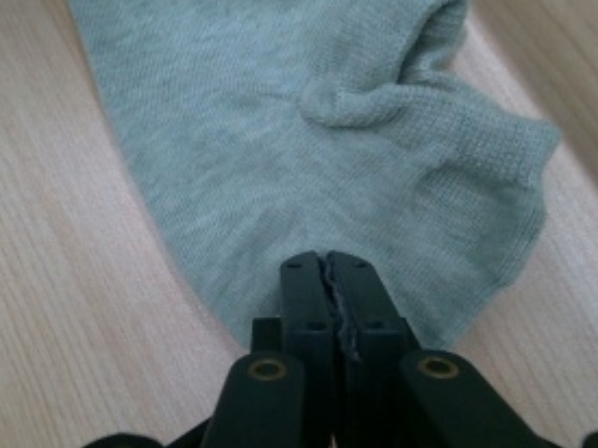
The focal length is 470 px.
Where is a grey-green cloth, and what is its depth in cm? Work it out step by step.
Position in the image: (309, 142)
Endpoints: (131, 172), (540, 172)
Size in pixels = 540 - 131 = 409 px
Physical size ≈ 9.0 cm
Distance from the camera = focal length · physical size / size in pixels = 470 · 9.0 / 409 = 10.3 cm
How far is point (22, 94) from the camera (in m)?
0.126
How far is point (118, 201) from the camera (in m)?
0.121
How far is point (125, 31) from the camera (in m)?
0.116
